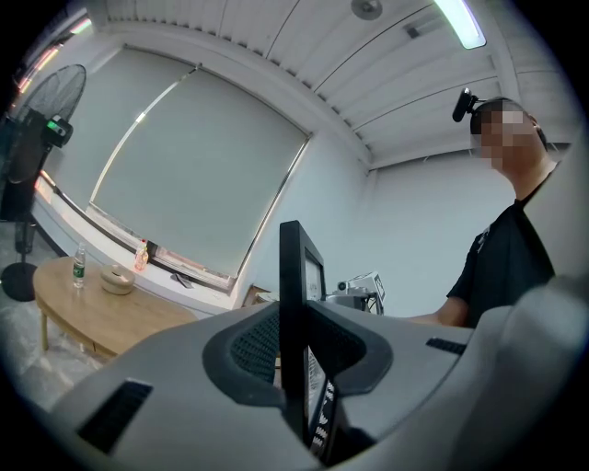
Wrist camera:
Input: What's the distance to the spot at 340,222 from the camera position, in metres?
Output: 1.963 metres.
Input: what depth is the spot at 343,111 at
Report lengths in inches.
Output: 63.1 inches.
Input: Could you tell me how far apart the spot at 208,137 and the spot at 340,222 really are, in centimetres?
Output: 203.0 centimetres.
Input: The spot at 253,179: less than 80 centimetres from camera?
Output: No.
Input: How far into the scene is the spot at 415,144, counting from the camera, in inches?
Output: 58.4 inches.
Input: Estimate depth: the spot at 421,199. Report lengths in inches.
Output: 56.4 inches.
